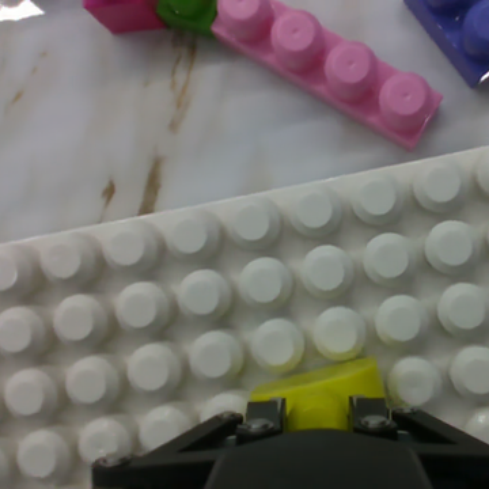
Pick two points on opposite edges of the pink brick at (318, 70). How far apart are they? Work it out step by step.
Physical size: about 3.2 cm
Edges: (307, 90), (339, 36)
Size in pixels = sqrt((339 - 307)^2 + (90 - 36)^2) = 63 px
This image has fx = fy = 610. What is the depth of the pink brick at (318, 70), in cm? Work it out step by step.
Depth = focal length * physical size / size in pixels = 610 * 3.2 / 63 = 31.0 cm
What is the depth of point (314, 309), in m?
0.310
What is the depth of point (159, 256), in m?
0.310
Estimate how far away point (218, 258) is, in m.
0.312
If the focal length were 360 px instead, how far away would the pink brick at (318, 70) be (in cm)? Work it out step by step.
Depth = focal length * physical size / size in pixels = 360 * 3.2 / 63 = 18.3 cm
